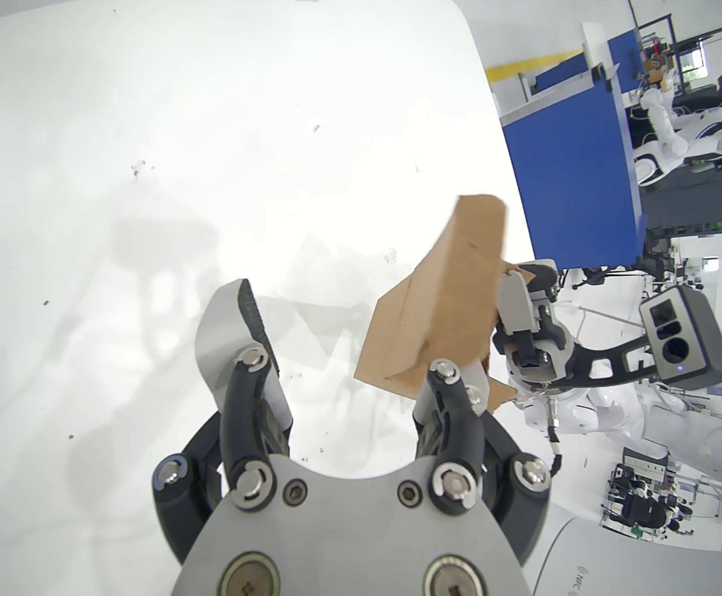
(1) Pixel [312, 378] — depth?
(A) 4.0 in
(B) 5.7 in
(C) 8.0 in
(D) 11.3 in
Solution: (D)
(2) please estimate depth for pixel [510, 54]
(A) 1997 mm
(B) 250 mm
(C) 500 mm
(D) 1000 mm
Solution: (A)
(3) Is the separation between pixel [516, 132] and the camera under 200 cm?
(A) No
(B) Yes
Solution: (B)
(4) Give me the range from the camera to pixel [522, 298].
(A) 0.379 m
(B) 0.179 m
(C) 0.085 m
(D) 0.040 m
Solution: (B)
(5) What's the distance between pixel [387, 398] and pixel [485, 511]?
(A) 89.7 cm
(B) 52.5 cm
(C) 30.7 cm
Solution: (C)
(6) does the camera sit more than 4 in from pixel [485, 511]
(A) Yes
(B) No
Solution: (B)
